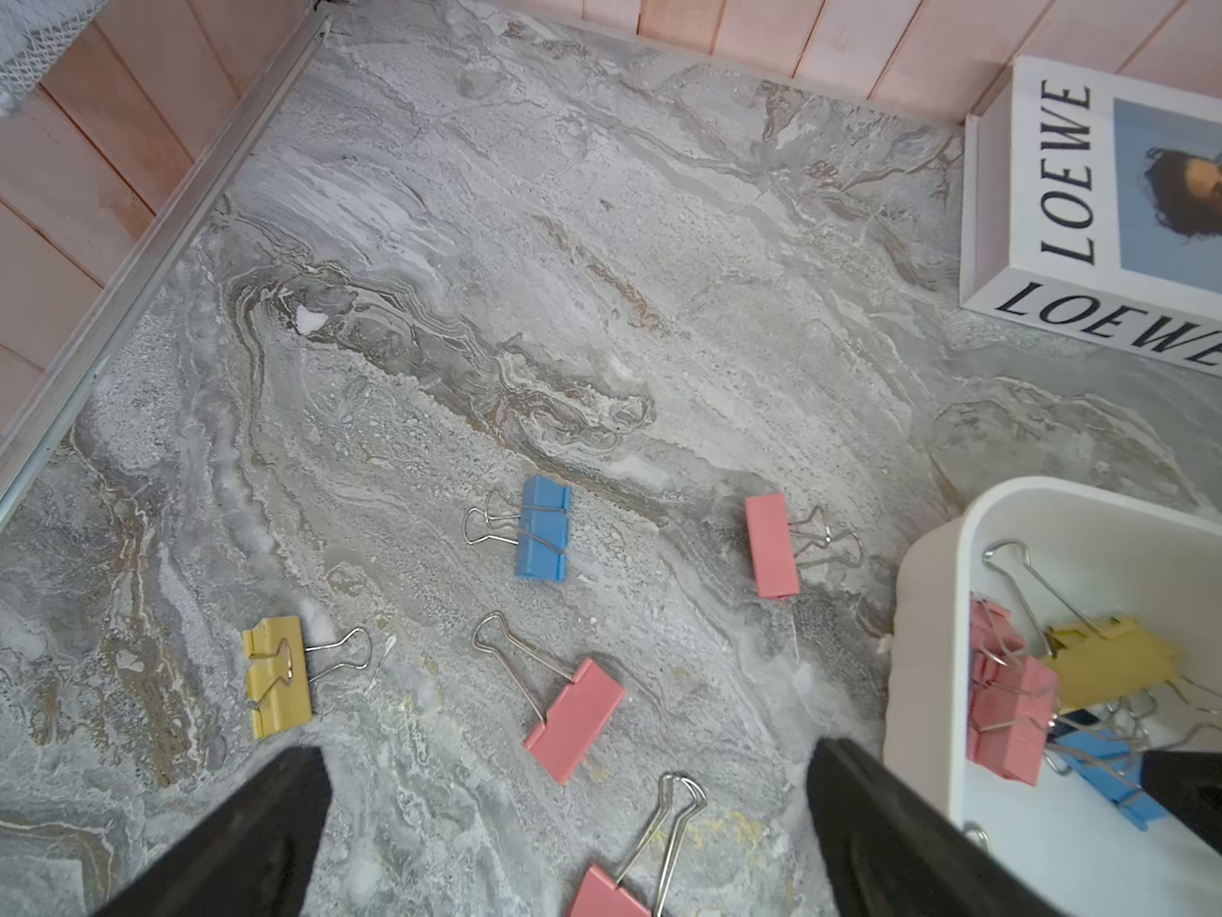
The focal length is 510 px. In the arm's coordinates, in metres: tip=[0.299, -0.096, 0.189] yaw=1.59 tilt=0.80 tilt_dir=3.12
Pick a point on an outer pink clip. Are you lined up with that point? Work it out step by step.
Outer pink clip: pixel (567, 730)
Spot straight below the gripper: (554, 696)
Gap right in the image ≈ 0.007 m
Gap up in the image ≈ -0.013 m
Image right, in the arm's axes = (cos(yaw), sin(yaw)) = (cos(1.59), sin(1.59)) = (-0.019, 1.000)
Image up, in the arm's axes = (-sin(yaw), cos(yaw)) = (-1.000, -0.019)
Move = gap right · image right + gap up · image up = 0.007 · (-0.019, 1.000) + (-0.013) · (-1.000, -0.019) = (0.013, 0.007) m
Target = tip + move = (0.299, -0.096) + (0.013, 0.007) = (0.312, -0.089) m
Length of the move = √(0.013² + 0.007²) = 0.015 m
Lined up (within 0.02 m)? 0.015 < 0.02, so yes
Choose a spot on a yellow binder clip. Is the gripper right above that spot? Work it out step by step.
Yellow binder clip: pixel (277, 685)
Spot straight below the gripper: (554, 696)
Gap right in the image ≈ -0.132 m
Gap up in the image ≈ 0.007 m
Image right, in the arm's axes = (cos(yaw), sin(yaw)) = (cos(1.59), sin(1.59)) = (-0.019, 1.000)
Image up, in the arm's axes = (-sin(yaw), cos(yaw)) = (-1.000, -0.019)
Move = gap right · image right + gap up · image up = -0.132 · (-0.019, 1.000) + 0.007 · (-1.000, -0.019) = (-0.004, -0.132) m
Target = tip + move = (0.299, -0.096) + (-0.004, -0.132) = (0.295, -0.228) m
Length of the move = √((-0.004)² + (-0.132)²) = 0.132 m
Lined up (within 0.02 m)? 0.132 ≥ 0.02, so no
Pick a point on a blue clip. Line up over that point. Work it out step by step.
Blue clip: pixel (547, 498)
Spot straight below the gripper: (554, 696)
Gap right in the image ≈ -0.004 m
Gap up in the image ≈ 0.094 m
Image right, in the arm's axes = (cos(yaw), sin(yaw)) = (cos(1.59), sin(1.59)) = (-0.019, 1.000)
Image up, in the arm's axes = (-sin(yaw), cos(yaw)) = (-1.000, -0.019)
Move = gap right · image right + gap up · image up = -0.004 · (-0.019, 1.000) + 0.094 · (-1.000, -0.019) = (-0.094, -0.006) m
Target = tip + move = (0.299, -0.096) + (-0.094, -0.006) = (0.205, -0.102) m
Length of the move = √((-0.094)² + (-0.006)²) = 0.094 m
Lined up before moving (within 0.02 m)? 0.094 ≥ 0.02, so no
